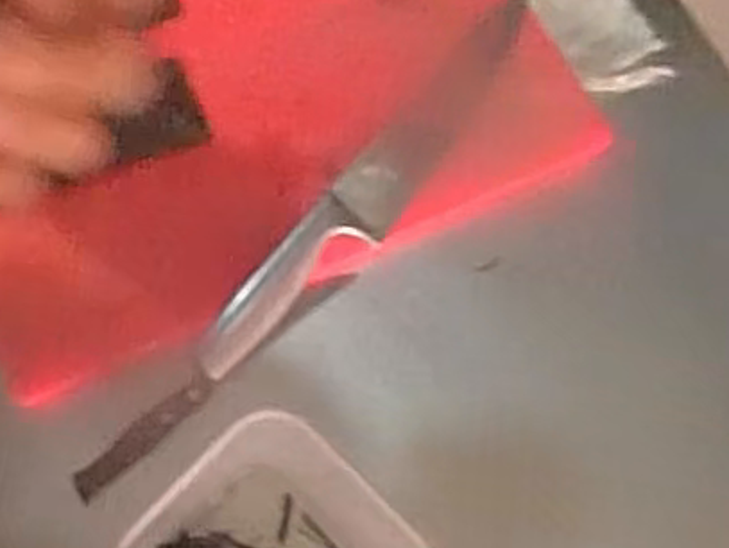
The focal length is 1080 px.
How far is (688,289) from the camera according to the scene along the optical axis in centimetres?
74.4

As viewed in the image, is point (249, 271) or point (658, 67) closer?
point (249, 271)

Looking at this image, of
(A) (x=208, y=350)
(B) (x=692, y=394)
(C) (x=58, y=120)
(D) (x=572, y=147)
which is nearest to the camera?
(C) (x=58, y=120)

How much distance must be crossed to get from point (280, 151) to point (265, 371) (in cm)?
12.9

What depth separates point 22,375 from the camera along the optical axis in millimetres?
594

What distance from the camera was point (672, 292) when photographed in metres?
0.745

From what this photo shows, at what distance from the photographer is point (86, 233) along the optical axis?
0.612m

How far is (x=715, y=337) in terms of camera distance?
29.30 inches

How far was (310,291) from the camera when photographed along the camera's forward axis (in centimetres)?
63.8

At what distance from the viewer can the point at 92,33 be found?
24.9 cm

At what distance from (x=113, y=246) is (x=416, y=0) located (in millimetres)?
248

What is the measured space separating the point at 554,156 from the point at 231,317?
0.711 ft

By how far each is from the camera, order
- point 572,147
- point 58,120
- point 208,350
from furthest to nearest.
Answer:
1. point 572,147
2. point 208,350
3. point 58,120

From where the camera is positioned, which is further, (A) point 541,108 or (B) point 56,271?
(A) point 541,108

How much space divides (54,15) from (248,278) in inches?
15.09

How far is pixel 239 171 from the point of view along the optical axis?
63.5 centimetres

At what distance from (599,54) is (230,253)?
274 mm

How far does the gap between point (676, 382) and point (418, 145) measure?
0.233m

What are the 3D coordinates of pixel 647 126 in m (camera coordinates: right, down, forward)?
(0.176, -0.095, 0.713)

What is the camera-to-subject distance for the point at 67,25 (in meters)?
0.239

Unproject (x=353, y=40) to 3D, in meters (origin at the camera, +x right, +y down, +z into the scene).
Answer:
(-0.006, -0.145, 0.668)

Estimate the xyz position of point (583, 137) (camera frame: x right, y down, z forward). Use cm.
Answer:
(13.0, -8.4, 67.5)

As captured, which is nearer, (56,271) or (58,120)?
(58,120)
